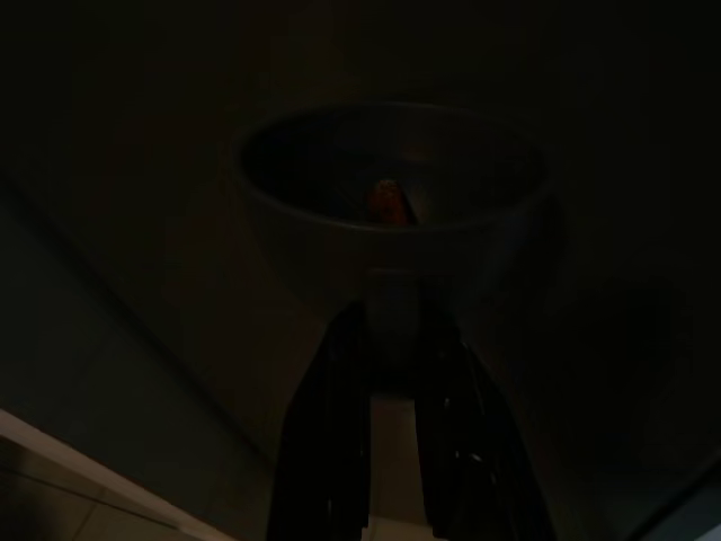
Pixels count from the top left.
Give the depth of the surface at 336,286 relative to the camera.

roughly 0.104m

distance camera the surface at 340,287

roughly 0.104m

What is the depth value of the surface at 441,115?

roughly 0.160m

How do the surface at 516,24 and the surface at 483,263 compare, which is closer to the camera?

the surface at 483,263

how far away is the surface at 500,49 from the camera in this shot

roughly 0.157m

